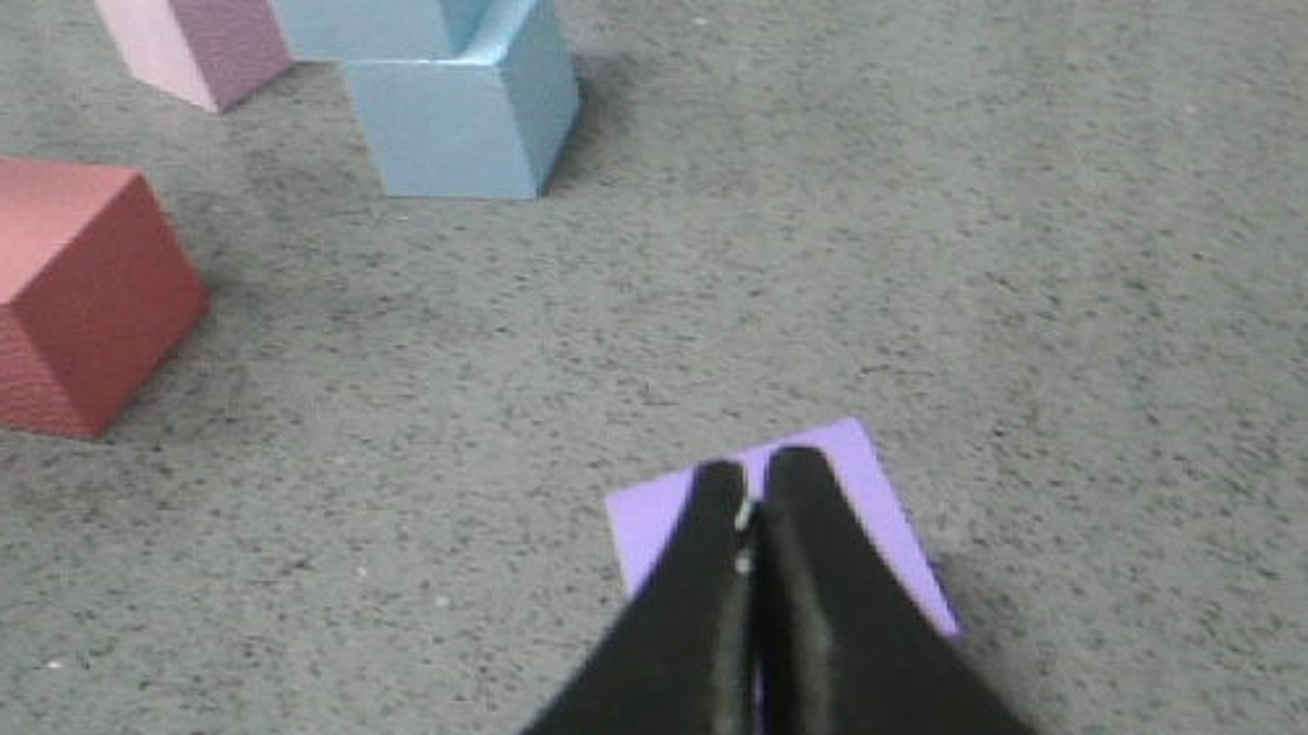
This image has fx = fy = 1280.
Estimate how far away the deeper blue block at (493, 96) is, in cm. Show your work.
Real size ≈ 8.1 cm
Opposite edges: (370, 143), (573, 67)
Apparent size = √((573 - 370)² + (143 - 67)²) = 217 px
Distance from the camera = focal length × real size / apparent size = 1280 × 8.1 / 217 = 47.8 cm
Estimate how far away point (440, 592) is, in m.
0.347
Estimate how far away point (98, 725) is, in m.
0.327
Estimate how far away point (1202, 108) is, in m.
0.471
